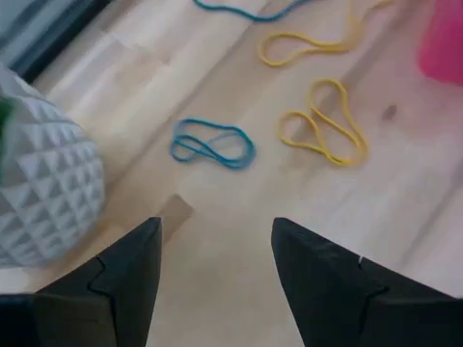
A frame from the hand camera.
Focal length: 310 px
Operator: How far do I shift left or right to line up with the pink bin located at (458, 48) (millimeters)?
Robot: Roughly 178 millimeters to the right.
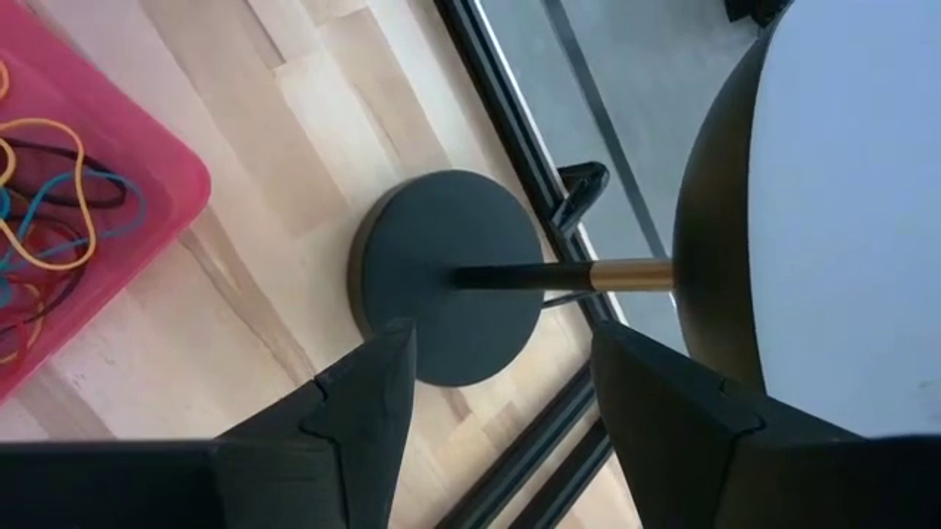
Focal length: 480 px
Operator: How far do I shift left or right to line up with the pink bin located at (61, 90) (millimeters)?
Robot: Roughly 214 millimeters to the left.
